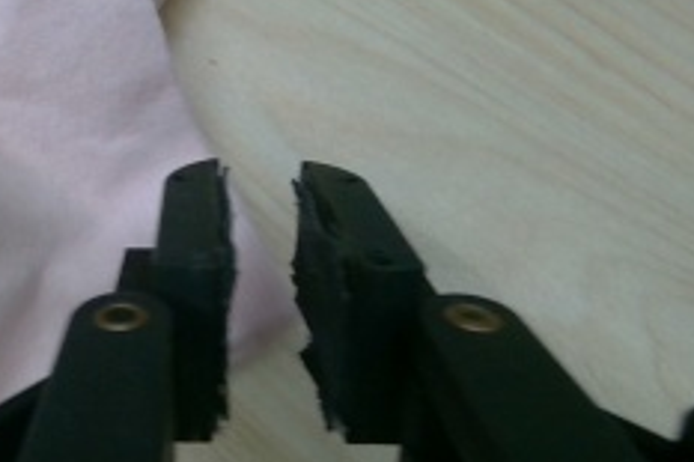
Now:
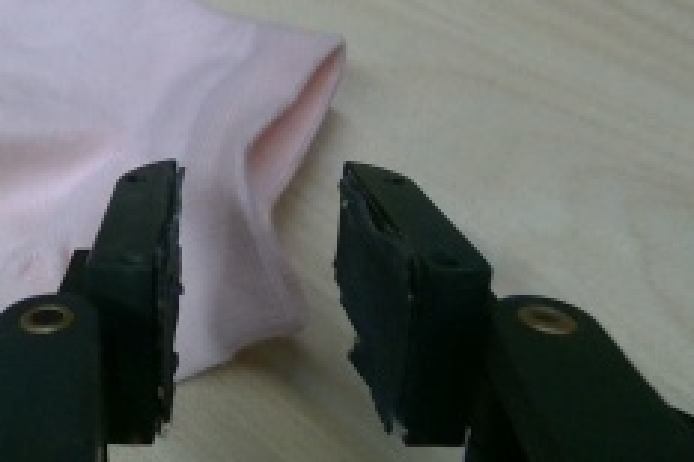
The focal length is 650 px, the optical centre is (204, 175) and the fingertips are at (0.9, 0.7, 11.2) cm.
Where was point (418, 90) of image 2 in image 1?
[445, 163]
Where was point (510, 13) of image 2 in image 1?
[540, 87]
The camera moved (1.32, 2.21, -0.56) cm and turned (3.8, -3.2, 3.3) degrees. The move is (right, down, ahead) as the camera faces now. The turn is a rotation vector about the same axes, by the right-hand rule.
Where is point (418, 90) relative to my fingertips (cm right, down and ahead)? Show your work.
Match in image 1: (445, 163)
Lens distortion: small
Without the rotation = (445, 163) rotated by (-3.8, 3.2, -3.3) degrees = (487, 191)
Disparity in y = 191 − 90 = 101 px
Pixels from centre = 191 − 175 = 16 px
Depth = (focal length × move down − pixels from centre × move ahead) / disparity = (650 × 2.21 − 16 × (-0.56)) / 101 = (1436.5 − (-8.96)) / 101 = 1445.46 / 101 = 14.3 cm
Right of the camera = (x − centre x) × depth / focal length = (418 − 204) × 14.3 / 650 = 4.7 cm
Down from the camera = (y − centre y) × depth / focal length = (90 − 175) × 14.3 / 650 = -1.9 cm
From the fingertips = (right, down, depth) − fingertips = (4.7, -1.9, 14.3) − (0.9, 0.7, 11.2) = (3.8, -2.6, 3.1) cm
Would closing now pinch that exact spot? no
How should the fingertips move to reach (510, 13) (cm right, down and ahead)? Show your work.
Match in image 1: (540, 87)
Lens distortion: small
Without the rotation = (540, 87) rotated by (-3.8, 3.2, -3.3) degrees = (580, 108)
Disparity in y = 108 − 13 = 95 px
Pixels from centre = 108 − 175 = -67 px
Depth = (focal length × move down − pixels from centre × move ahead) / disparity = (650 × 2.21 − (-67) × (-0.56)) / 95 = (1436.5 − 37.52) / 95 = 1398.98 / 95 = 14.7 cm
Right of the camera = (x − centre x) × depth / focal length = (510 − 204) × 14.7 / 650 = 6.9 cm
Down from the camera = (y − centre y) × depth / focal length = (13 − 175) × 14.7 / 650 = -3.7 cm
From the fingertips = (right, down, depth) − fingertips = (6.9, -3.7, 14.7) − (0.9, 0.7, 11.2) = (6.0, -4.4, 3.5) cm
Would closing now pinch that exact spot? no
